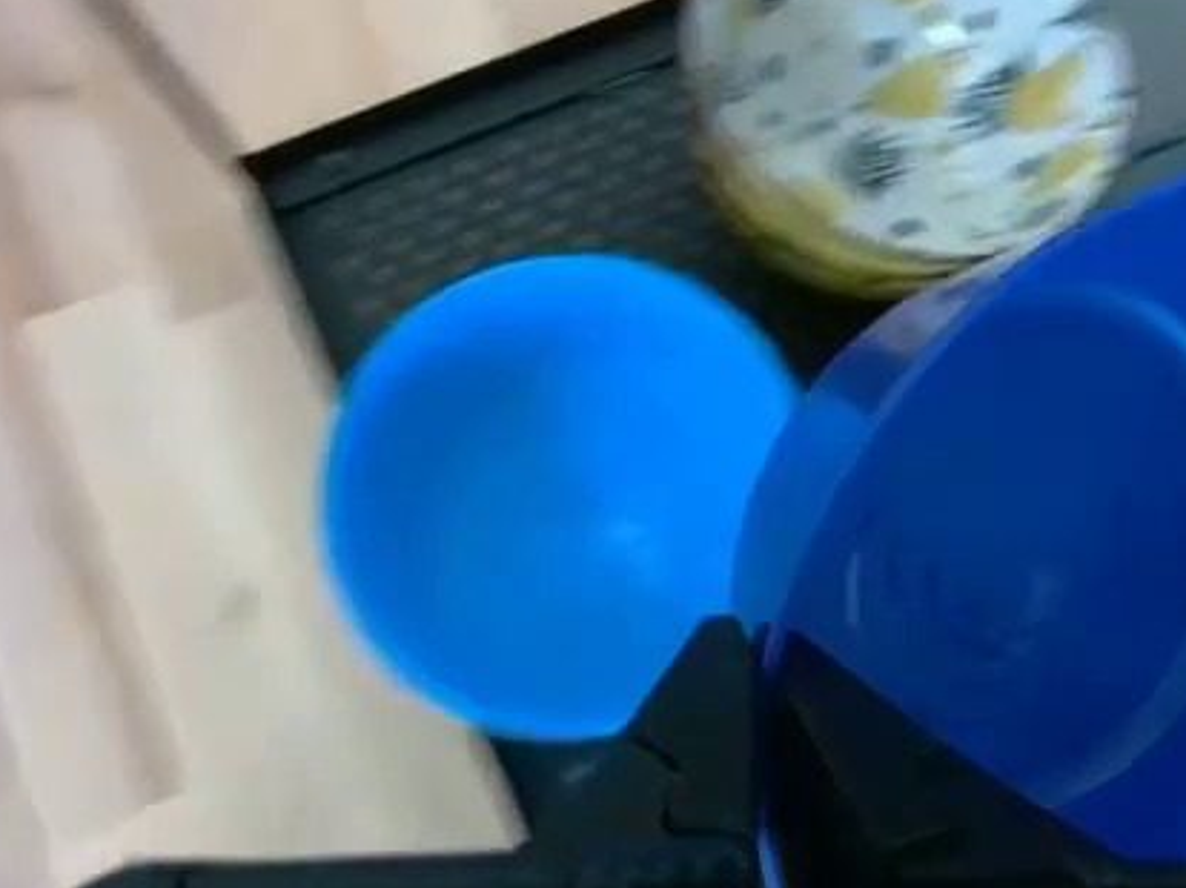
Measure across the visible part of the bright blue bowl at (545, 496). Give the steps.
Actual size ≈ 12.1 cm
Edges: (463, 718), (615, 256)
Size in pixels = √((615 - 463)² + (718 - 256)²) = 486 px
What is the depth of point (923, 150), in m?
0.287
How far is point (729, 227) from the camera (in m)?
0.304
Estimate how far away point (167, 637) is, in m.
0.273
